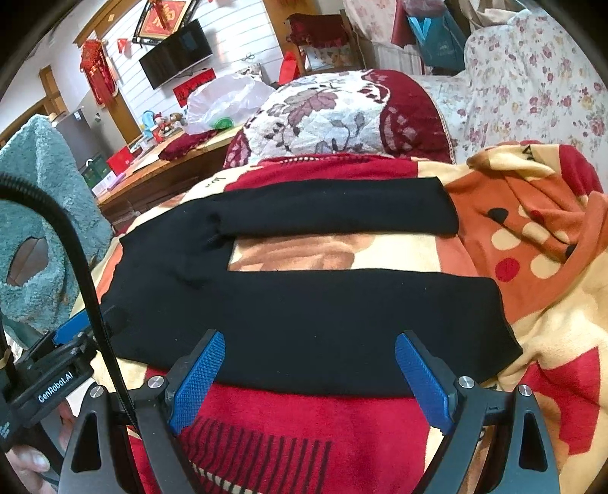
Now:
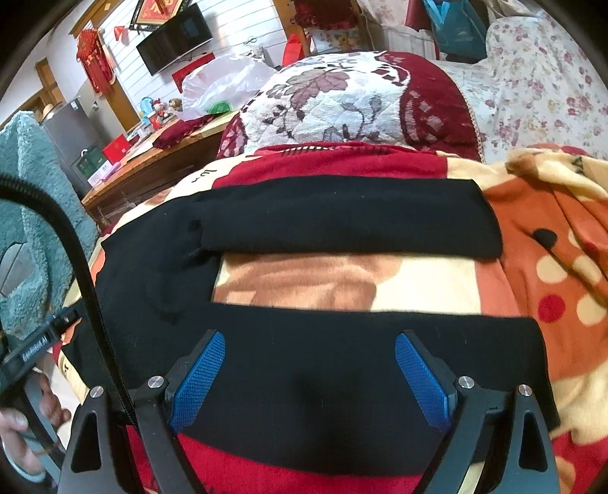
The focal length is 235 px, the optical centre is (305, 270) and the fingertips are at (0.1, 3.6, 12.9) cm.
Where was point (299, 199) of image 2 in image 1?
[296, 196]
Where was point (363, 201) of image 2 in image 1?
[346, 197]
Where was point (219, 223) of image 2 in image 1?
[234, 215]
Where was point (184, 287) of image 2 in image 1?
[204, 265]
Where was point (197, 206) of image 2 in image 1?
[214, 204]
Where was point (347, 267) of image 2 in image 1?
[332, 243]
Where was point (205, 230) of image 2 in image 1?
[222, 221]
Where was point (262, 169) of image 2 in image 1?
[265, 176]
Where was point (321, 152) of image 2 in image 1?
[313, 162]
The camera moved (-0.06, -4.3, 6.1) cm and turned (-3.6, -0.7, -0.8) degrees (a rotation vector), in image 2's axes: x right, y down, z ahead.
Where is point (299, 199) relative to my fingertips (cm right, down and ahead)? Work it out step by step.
Same point in image 1: (296, 196)
Lens distortion: small
Corrected for the turn = (296, 196) rotated by (3.6, 0.7, 0.8) degrees = (300, 179)
Parallax in y = 179 − 199 = -20 px
Pixels from centre = 179 − 270 = -91 px
Depth = (focal length × move down − pixels from centre × move ahead) / parallax = (235 × (-4.3) − (-91) × 6.1) / (-20) = (-1010.5 − (-555.1)) / (-20) = -455.4 / (-20) = 22.8 cm
Right of the camera ≈ -0.7 cm
Down from the camera ≈ -7.1 cm
From the fingertips = (right, down, depth) − fingertips = (-0.7, -7.1, 22.8) − (0.1, 3.6, 12.9) = (-0.8, -10.7, 9.9) cm
Between the fingers? no
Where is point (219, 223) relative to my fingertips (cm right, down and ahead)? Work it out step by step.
Same point in image 1: (234, 215)
Lens distortion: small
Corrected for the turn = (234, 215) rotated by (3.6, 0.7, 0.8) degrees = (237, 198)
Parallax in y = 198 − 223 = -25 px
Pixels from centre = 198 − 270 = -72 px
Depth = (focal length × move down − pixels from centre × move ahead) / parallax = (235 × (-4.3) − (-72) × 6.1) / (-25) = (-1010.5 − (-439.2)) / (-25) = -571.3 / (-25) = 22.9 cm
Right of the camera ≈ -8.9 cm
Down from the camera ≈ -4.8 cm
From the fingertips = (right, down, depth) − fingertips = (-8.9, -4.8, 22.9) − (0.1, 3.6, 12.9) = (-9.0, -8.4, 10.0) cm
Between the fingers? no
